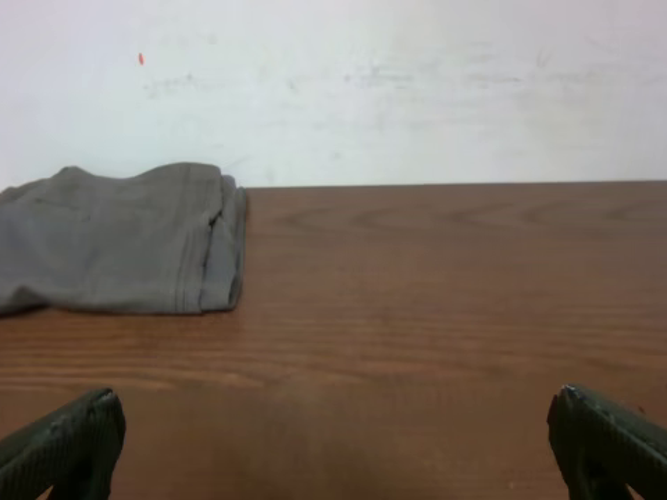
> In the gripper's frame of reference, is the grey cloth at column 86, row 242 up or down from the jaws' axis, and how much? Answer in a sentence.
Go 10.6 centimetres down.
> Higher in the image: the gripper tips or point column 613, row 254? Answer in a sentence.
Point column 613, row 254 is higher in the image.
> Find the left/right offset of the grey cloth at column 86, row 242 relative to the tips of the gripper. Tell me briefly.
Looks like 23.6 centimetres left.
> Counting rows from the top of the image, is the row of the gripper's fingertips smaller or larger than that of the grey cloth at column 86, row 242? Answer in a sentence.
The row number is larger for the gripper's fingertips.
